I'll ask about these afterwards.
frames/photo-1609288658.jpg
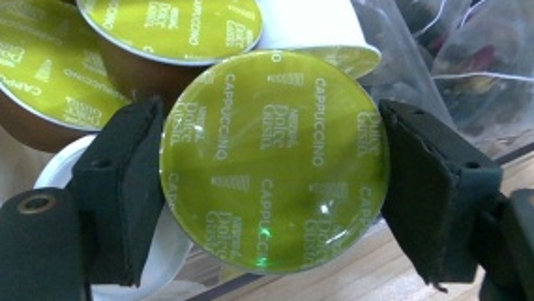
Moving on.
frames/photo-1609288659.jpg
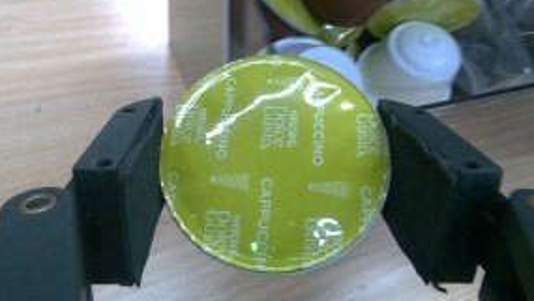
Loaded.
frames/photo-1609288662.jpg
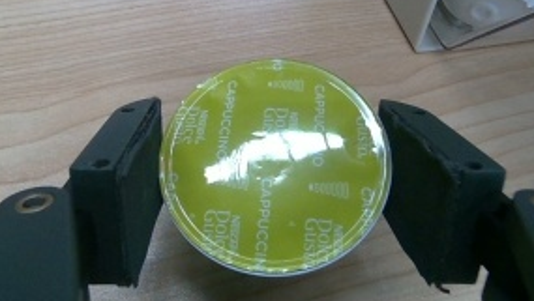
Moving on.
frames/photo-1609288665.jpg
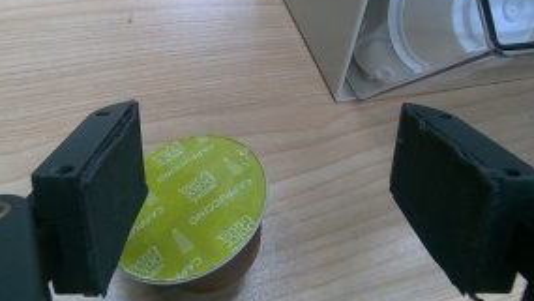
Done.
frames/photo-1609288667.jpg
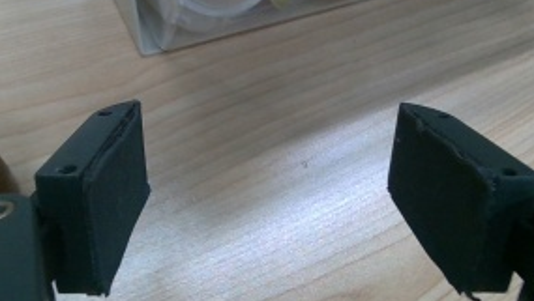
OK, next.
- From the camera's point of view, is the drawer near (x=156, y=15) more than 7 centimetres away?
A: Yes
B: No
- A
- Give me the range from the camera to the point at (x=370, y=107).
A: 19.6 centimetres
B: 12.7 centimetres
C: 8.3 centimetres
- A
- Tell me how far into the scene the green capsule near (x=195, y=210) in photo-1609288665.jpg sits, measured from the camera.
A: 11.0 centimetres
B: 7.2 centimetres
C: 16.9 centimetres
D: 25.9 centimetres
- A
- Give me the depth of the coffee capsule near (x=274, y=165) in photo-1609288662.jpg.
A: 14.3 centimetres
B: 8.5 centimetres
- B
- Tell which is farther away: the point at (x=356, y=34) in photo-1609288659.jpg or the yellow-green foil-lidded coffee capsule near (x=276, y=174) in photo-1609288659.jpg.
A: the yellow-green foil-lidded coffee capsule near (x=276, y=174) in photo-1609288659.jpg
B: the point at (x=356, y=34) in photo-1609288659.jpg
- B
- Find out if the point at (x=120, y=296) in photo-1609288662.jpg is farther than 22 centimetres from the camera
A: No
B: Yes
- A
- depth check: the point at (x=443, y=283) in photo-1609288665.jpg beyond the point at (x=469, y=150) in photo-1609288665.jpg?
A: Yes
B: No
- A
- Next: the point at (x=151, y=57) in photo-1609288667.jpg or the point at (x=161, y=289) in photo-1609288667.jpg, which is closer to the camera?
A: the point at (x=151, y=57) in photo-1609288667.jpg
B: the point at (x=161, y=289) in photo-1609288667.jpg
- B
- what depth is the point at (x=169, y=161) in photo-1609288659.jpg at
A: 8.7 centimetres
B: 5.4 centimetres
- A
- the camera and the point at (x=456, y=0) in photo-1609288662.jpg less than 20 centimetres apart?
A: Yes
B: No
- A
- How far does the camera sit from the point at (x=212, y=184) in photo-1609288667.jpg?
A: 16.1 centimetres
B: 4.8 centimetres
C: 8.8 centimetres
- A
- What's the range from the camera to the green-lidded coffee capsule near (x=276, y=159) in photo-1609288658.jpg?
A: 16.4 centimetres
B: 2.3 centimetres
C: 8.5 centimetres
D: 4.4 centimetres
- C
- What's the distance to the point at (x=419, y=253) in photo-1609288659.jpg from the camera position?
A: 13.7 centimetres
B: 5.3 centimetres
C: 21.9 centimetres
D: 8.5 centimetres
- D
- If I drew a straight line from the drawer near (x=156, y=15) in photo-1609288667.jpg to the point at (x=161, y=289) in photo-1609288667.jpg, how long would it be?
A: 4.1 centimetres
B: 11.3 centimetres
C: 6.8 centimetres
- B
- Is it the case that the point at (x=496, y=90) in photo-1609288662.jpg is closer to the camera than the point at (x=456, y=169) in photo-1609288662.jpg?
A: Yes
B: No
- B
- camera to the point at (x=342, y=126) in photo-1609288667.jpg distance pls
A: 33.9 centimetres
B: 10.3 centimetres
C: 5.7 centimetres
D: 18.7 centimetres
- D
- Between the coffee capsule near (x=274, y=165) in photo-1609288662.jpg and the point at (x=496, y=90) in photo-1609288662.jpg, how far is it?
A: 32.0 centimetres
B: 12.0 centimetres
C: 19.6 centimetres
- B
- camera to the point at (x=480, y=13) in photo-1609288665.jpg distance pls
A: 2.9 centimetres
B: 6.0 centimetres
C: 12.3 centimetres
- C
